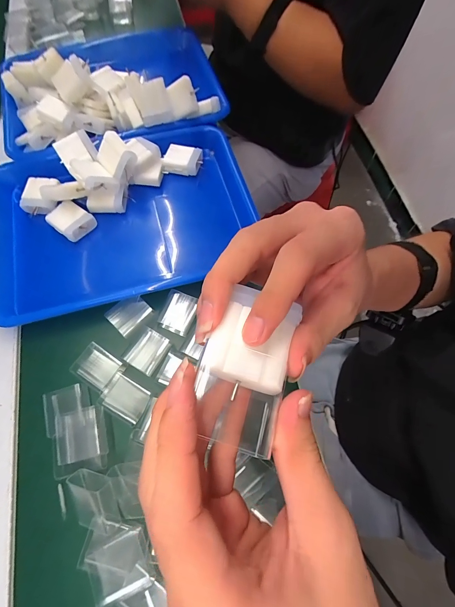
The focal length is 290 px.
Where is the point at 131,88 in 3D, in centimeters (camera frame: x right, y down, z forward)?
(-13.7, -29.6, 42.6)

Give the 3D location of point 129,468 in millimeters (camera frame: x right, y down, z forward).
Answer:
(-91, 154, 254)

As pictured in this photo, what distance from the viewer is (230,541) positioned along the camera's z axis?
0.124m

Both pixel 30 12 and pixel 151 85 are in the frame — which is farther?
pixel 30 12

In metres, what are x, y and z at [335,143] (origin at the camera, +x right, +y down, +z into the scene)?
(0.255, -0.379, 0.752)

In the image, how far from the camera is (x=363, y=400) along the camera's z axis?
41.2 centimetres

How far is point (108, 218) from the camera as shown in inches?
15.66

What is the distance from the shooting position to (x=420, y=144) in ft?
3.448

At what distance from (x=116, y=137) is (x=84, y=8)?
47.0 centimetres

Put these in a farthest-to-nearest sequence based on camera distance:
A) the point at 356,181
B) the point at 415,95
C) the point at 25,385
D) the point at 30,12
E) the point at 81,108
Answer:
the point at 356,181 > the point at 415,95 > the point at 30,12 > the point at 81,108 > the point at 25,385

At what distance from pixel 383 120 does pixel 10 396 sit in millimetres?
1372

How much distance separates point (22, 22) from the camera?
56.5 cm

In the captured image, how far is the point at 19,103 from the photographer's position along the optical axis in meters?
0.461

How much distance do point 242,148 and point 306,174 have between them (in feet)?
0.539

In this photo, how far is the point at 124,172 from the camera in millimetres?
387

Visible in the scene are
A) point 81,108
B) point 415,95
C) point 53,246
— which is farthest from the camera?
point 415,95

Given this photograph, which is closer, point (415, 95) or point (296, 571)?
point (296, 571)

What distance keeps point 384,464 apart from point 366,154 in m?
1.327

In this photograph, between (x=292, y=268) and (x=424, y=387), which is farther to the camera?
(x=424, y=387)

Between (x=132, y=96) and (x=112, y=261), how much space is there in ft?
0.793

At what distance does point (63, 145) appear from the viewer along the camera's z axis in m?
0.392

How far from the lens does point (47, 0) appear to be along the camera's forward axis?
23.92 inches

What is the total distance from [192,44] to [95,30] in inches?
9.81
